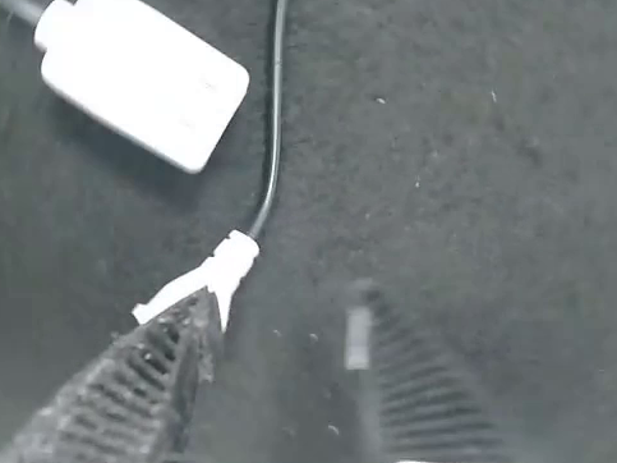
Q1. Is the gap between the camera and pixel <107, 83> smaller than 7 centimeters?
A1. Nope

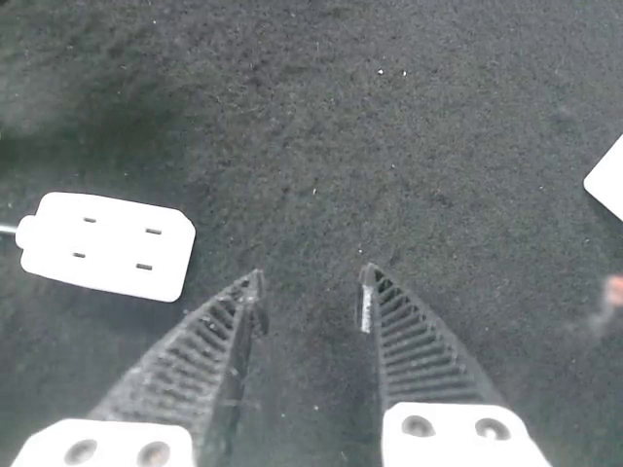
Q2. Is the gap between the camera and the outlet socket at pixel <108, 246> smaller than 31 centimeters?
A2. Yep

